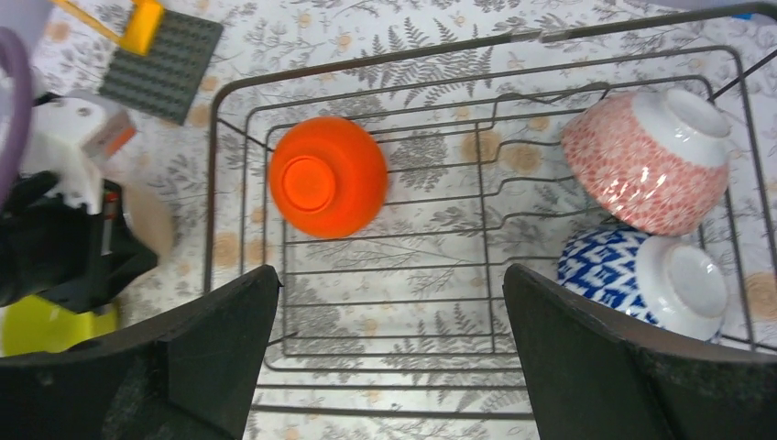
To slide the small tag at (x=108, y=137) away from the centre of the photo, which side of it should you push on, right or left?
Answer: Right
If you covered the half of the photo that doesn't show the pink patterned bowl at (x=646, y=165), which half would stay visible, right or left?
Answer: Right
